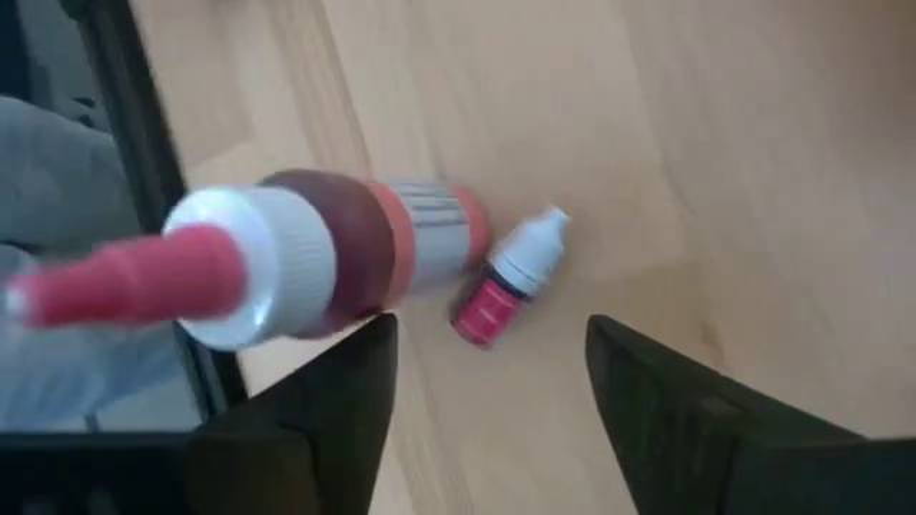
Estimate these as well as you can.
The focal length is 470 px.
The spot occupied by the tiny red-labelled bottle at (x=513, y=276) is where the larger red bottle at (x=284, y=256) needs to end up; what move in the camera's left/right, up/down and forward/back directions gets it there?
(1) right: 4.4 cm, down: 0.6 cm, forward: 6.5 cm (2) left: 4.4 cm, down: 0.6 cm, forward: 6.5 cm
Answer: 1
Is the tiny red-labelled bottle at (x=513, y=276) narrow enough for gripper fingers that max out at 3 cm?
(1) No (2) Yes
Answer: 2
